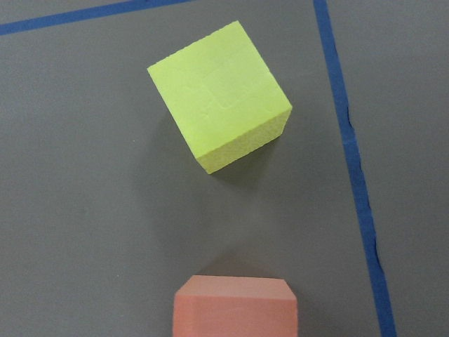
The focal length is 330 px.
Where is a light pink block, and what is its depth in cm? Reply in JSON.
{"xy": [214, 305], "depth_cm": 15.5}
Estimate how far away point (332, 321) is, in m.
0.217
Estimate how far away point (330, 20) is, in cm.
24.8
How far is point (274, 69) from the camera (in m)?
0.246
